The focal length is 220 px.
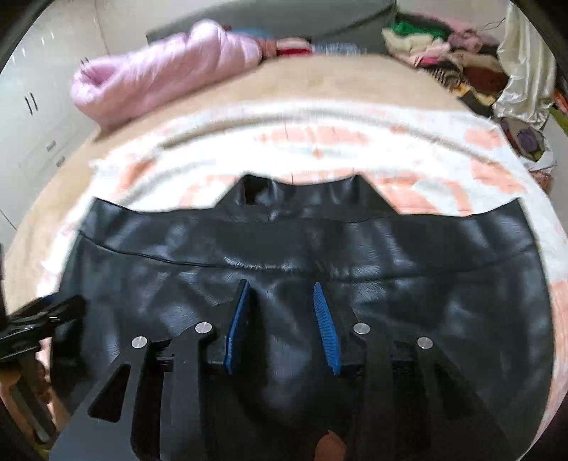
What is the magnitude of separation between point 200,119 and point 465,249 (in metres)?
0.457

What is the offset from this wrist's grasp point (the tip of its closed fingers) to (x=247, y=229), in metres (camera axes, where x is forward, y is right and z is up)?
(0.024, -0.026, 0.039)

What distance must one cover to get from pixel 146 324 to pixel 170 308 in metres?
0.024

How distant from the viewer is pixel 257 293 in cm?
12.2

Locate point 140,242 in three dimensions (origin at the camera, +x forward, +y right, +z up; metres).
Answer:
(0.166, -0.128, -0.009)

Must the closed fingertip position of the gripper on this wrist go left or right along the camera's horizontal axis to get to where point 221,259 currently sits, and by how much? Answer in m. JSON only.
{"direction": "left", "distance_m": 0.041}

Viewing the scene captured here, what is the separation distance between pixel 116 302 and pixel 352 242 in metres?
0.188

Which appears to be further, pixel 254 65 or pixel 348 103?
pixel 254 65

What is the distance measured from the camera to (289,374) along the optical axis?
0.092 metres

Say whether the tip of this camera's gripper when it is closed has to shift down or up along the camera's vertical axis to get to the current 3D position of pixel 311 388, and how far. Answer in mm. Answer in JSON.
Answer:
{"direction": "down", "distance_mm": 38}

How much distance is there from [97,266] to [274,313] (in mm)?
189

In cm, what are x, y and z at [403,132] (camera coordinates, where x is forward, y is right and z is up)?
(30.3, 20.9, 17.2)

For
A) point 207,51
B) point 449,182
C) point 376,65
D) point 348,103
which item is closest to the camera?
point 449,182

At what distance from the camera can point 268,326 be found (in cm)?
10.9

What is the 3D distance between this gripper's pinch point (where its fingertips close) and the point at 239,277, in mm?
29

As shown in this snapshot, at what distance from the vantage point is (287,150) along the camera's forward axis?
294 mm

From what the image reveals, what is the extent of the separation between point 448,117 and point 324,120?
33.2 cm

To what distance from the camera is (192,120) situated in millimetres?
386

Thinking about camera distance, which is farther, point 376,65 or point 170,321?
point 376,65

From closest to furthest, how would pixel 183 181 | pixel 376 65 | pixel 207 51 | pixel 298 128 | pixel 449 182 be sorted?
pixel 449 182
pixel 183 181
pixel 298 128
pixel 207 51
pixel 376 65

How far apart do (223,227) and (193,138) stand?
0.942ft

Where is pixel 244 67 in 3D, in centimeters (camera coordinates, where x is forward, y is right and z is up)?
(78.9, -17.5, 76.8)

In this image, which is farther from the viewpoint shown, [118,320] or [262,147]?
[262,147]

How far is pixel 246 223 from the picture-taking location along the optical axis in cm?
15.8

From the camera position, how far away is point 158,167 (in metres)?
0.318

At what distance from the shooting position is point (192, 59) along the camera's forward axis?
0.582m

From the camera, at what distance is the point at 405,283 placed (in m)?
0.113
